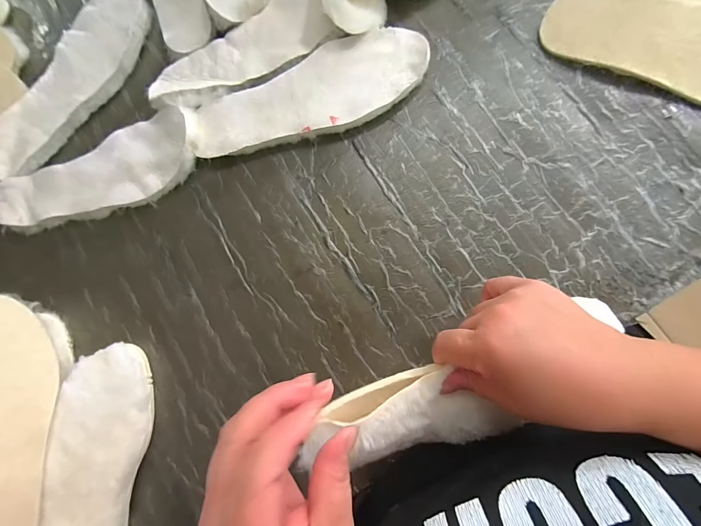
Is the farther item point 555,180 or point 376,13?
point 376,13

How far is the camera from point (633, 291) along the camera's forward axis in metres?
0.292

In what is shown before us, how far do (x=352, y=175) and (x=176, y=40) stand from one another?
271 millimetres

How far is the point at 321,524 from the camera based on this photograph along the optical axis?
0.158 meters

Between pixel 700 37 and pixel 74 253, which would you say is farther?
pixel 74 253

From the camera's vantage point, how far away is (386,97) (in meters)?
0.346

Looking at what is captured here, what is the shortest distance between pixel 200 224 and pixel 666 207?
46.9cm

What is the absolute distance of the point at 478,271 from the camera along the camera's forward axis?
32.3 cm

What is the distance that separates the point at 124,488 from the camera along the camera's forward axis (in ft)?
1.097

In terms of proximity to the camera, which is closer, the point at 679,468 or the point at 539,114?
the point at 679,468

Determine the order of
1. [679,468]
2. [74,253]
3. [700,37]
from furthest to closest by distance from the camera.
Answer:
[74,253] → [700,37] → [679,468]

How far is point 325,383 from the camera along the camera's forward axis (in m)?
0.196

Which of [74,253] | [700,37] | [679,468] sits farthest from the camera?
[74,253]

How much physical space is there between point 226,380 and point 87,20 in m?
0.474

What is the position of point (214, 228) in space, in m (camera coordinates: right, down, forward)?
(-0.155, -0.039, 0.378)

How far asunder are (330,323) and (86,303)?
0.299 m

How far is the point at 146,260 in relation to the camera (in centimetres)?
38.7

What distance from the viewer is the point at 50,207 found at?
0.396 m

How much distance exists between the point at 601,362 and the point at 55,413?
47.6 cm

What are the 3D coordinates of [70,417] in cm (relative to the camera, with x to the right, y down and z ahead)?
(-28.7, 15.9, 34.0)

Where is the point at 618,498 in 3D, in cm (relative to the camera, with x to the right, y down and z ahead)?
(13.0, 11.4, 15.6)

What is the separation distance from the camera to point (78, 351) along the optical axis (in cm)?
39.0

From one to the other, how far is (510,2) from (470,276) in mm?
292
